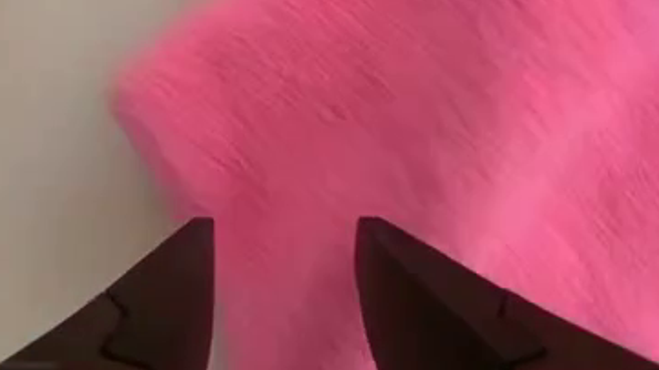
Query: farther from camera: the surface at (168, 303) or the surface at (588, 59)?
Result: The surface at (588, 59) is the farther one.
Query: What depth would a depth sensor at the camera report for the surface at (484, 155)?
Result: Maybe 14.0 centimeters.
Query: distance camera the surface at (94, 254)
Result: Around 14.7 centimeters.
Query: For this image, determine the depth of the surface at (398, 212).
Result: Around 13.9 centimeters.
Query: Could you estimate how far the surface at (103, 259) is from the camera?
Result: Depth: 14.7 centimeters.
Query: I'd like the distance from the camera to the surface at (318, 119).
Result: That's 13.6 centimeters.
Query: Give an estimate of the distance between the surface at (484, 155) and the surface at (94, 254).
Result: Close to 9.8 centimeters.
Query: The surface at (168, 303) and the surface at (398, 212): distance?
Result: Around 7.7 centimeters, point to point.
